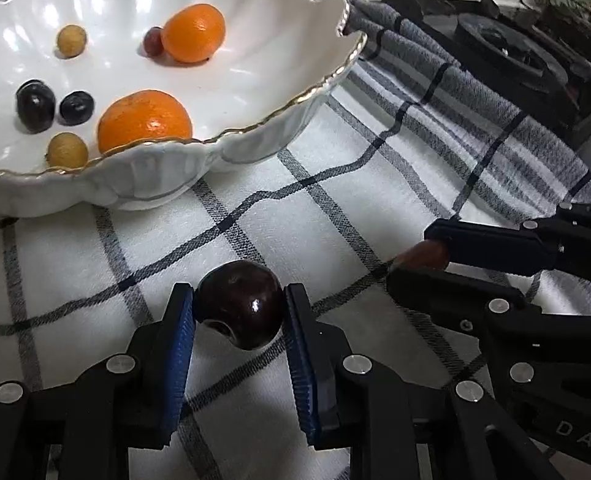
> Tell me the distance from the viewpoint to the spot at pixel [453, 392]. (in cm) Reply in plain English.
The distance between the lens and the spot at pixel [453, 392] is 7.5 centimetres.
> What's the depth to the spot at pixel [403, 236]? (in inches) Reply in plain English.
The range from the camera to the spot at pixel [403, 236] is 7.3 inches.
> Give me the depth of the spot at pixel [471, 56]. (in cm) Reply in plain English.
The spot at pixel [471, 56] is at a depth of 23.1 centimetres.
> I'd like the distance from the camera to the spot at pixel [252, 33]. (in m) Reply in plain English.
The distance between the lens and the spot at pixel [252, 33] is 0.251 metres.
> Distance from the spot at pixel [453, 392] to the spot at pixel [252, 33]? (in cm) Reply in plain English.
The distance of the spot at pixel [252, 33] from the spot at pixel [453, 392] is about 26.6 centimetres.
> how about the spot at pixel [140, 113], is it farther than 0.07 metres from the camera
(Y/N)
Y
